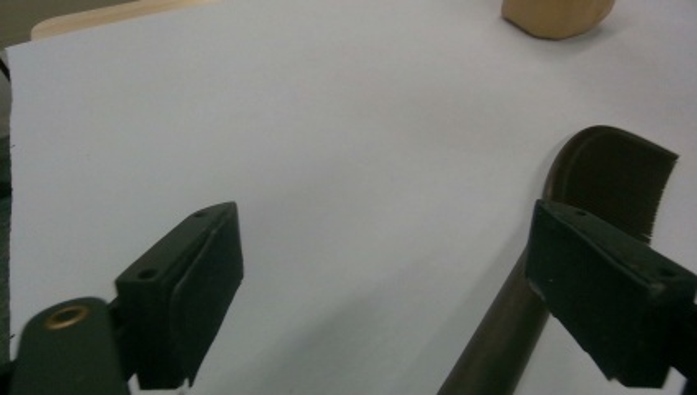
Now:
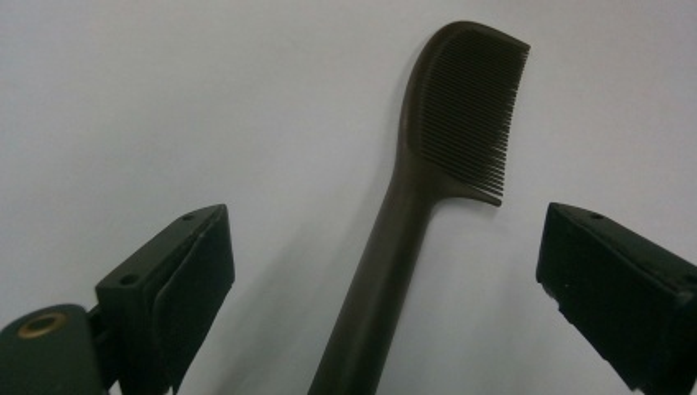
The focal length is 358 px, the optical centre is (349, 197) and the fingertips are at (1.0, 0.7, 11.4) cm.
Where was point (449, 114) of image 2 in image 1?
[592, 194]
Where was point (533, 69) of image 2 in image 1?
[683, 176]
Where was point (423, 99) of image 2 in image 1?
[567, 178]
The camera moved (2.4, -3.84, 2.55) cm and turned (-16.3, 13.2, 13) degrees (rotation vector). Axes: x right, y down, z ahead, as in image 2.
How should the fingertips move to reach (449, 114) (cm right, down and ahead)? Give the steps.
Match in image 1: (592, 194)
Lens distortion: small
Without the rotation = (592, 194) rotated by (16.3, -13.2, -13) degrees = (480, 52)
Parallax in y = 52 − 114 = -62 px
Pixels from centre = 52 − 197 = -145 px
Depth = (focal length × move down − pixels from centre × move ahead) ÷ parallax = (358 × (-3.84) − (-145) × 2.55) ÷ (-62) = (-1374.72 − (-369.75)) ÷ (-62) = -1004.97 ÷ (-62) = 16.2 cm
Right of the camera = (x − centre x) × depth ÷ focal length = (449 − 349) × 16.2 ÷ 358 = 4.5 cm
Down from the camera = (y − centre y) × depth ÷ focal length = (114 − 197) × 16.2 ÷ 358 = -3.8 cm
Offset = (right, down, depth) − fingertips = (4.5, -3.8, 16.2) − (1.0, 0.7, 11.4) = (3.5, -4.5, 4.8) cm
Would the fingertips close on that exact spot? no
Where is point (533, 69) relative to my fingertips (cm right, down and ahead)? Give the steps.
Match in image 1: (683, 176)
Lens distortion: small
Without the rotation = (683, 176) rotated by (16.3, -13.2, -13) degrees = (551, 20)
Parallax in y = 20 − 69 = -49 px
Pixels from centre = 20 − 197 = -177 px
Depth = (focal length × move down − pixels from centre × move ahead) ÷ parallax = (358 × (-3.84) − (-177) × 2.55) ÷ (-49) = (-1374.72 − (-451.35)) ÷ (-49) = -923.37 ÷ (-49) = 18.8 cm
Right of the camera ≈ 9.8 cm
Down from the camera ≈ -6.8 cm
Offset = (right, down, depth) − fingertips = (9.8, -6.8, 18.8) − (1.0, 0.7, 11.4) = (8.8, -7.5, 7.4) cm
Would the fingertips close on that exact spot? no
